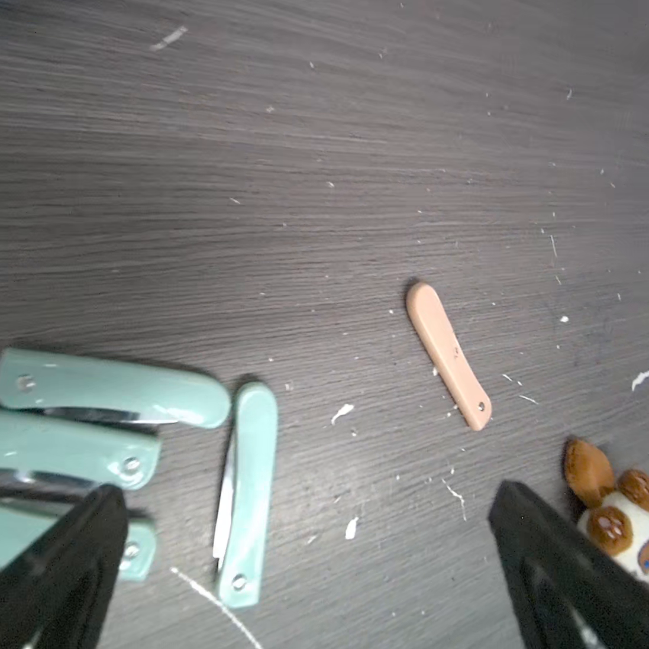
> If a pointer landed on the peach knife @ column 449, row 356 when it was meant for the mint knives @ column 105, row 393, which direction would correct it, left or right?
Left
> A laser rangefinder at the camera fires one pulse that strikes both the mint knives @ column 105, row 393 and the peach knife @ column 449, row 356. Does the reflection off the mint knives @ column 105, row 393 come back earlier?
Yes
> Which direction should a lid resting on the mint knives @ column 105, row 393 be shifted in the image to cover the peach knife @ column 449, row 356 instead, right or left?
Right
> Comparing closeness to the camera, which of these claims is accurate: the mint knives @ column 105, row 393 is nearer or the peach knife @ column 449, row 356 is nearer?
The mint knives is nearer
